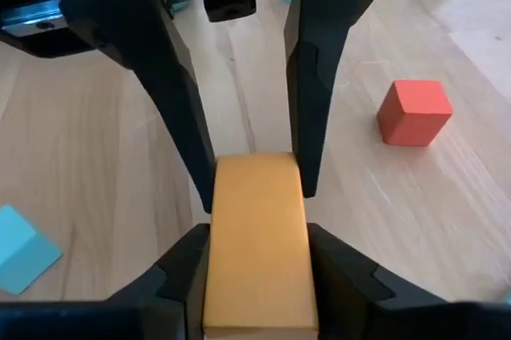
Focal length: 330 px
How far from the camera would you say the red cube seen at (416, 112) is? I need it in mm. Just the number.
189

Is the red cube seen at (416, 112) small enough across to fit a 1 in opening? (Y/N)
N

